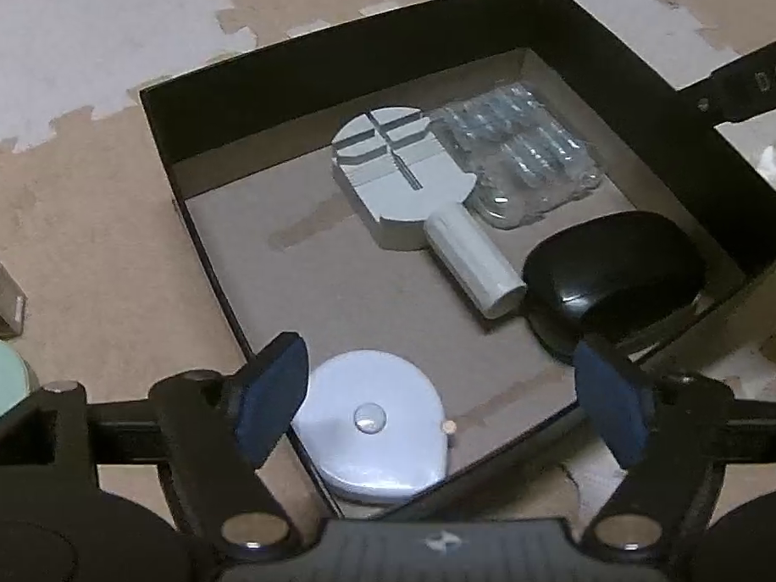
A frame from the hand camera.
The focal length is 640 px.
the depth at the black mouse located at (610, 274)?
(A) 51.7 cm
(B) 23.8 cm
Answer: B
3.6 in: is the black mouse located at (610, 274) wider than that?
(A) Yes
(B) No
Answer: B
